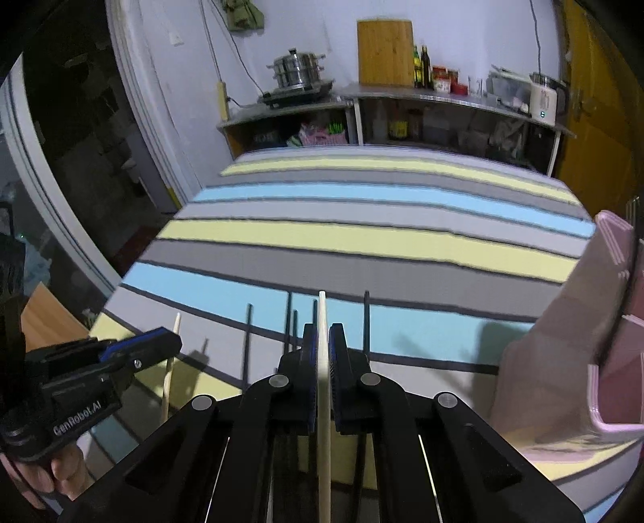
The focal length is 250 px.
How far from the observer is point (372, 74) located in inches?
40.46

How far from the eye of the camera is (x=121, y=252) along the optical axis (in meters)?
1.737

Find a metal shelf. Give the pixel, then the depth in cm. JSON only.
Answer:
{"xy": [403, 95], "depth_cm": 79.9}

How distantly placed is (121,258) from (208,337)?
219.5 cm

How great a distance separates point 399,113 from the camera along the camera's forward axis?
1.102 m

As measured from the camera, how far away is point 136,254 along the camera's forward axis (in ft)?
5.416

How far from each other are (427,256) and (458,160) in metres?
0.275

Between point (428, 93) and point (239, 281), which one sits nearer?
point (239, 281)

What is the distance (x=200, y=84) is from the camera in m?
0.868

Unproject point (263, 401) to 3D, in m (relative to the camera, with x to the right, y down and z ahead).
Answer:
(-0.017, 0.040, 0.067)

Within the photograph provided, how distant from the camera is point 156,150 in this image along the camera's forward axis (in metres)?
0.929

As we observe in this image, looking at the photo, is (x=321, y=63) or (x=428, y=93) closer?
(x=428, y=93)

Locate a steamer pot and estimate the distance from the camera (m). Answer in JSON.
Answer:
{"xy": [295, 71], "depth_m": 0.916}

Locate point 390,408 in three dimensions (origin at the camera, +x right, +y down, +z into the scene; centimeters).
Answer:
(2.1, 4.2, 6.4)

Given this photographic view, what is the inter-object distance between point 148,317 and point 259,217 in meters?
0.199

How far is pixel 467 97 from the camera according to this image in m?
0.805

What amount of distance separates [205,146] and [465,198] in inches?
48.33

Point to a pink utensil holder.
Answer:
[564, 350]

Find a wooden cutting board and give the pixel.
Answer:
[384, 52]

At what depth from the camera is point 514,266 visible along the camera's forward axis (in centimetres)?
20.5

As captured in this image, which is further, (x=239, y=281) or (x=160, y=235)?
(x=160, y=235)
